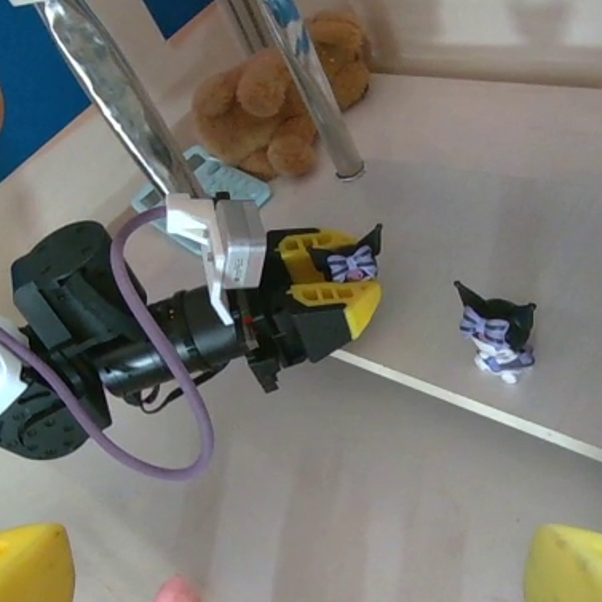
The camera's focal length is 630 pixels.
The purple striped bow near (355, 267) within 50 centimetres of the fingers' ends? yes
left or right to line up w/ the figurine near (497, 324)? right
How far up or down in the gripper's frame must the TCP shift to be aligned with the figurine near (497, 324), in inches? down: 3.3 inches
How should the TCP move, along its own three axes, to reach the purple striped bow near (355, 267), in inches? right: 1.5 inches, down: 3.1 inches and forward: 12.9 inches
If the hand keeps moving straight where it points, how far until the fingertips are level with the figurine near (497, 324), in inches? 9.8 inches
